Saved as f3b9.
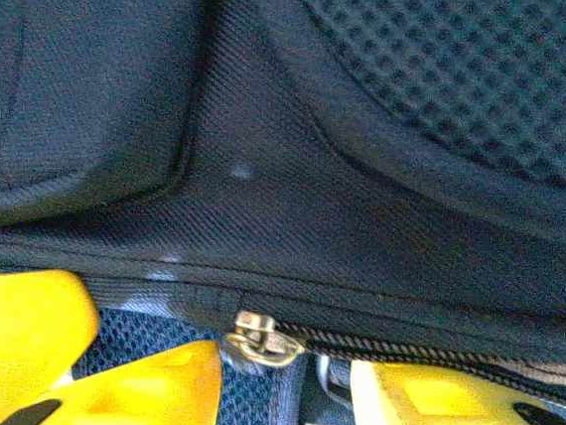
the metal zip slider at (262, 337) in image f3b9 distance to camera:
7.8 cm
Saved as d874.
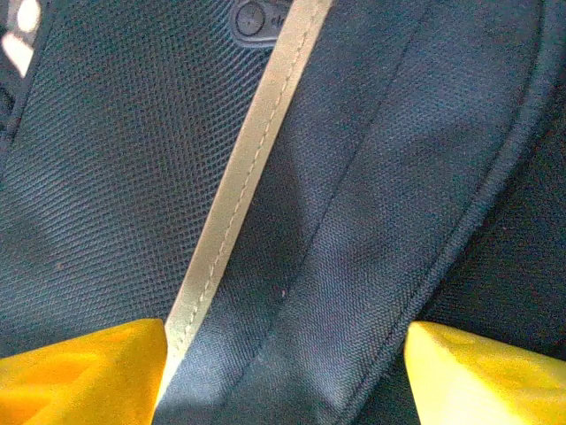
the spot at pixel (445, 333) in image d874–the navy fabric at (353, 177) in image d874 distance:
4.4 cm
